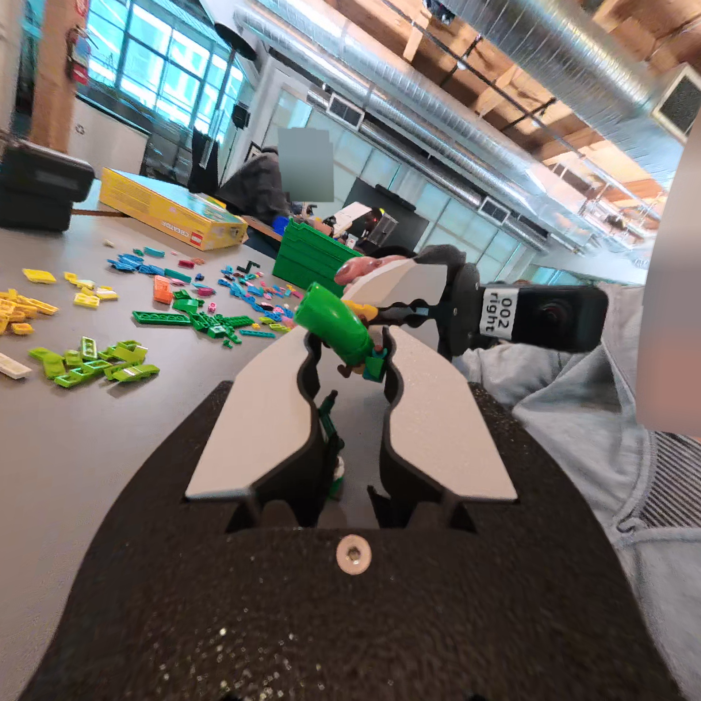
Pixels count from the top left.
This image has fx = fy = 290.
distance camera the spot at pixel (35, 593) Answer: 10 centimeters
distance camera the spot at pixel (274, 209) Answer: 201 centimeters
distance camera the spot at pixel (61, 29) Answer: 231 centimeters
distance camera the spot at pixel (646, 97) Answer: 215 centimeters
